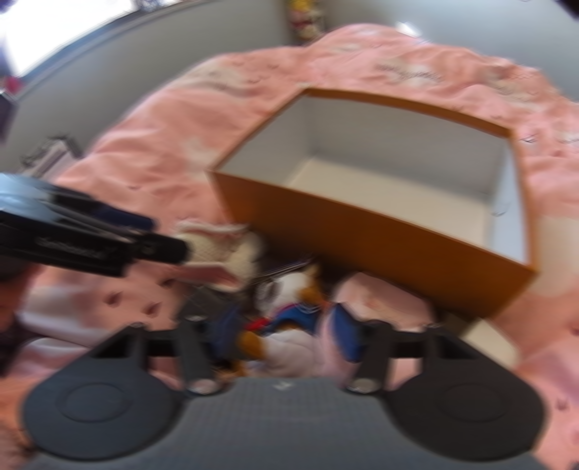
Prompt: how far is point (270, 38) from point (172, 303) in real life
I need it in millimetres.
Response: 2172

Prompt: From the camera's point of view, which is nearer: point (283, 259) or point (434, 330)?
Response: point (434, 330)

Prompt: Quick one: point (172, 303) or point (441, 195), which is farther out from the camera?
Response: point (441, 195)

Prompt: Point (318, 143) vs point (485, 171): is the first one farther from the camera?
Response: Yes

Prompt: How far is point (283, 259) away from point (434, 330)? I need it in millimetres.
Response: 223

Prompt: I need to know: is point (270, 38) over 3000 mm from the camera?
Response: No

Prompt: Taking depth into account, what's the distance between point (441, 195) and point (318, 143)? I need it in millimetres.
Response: 202

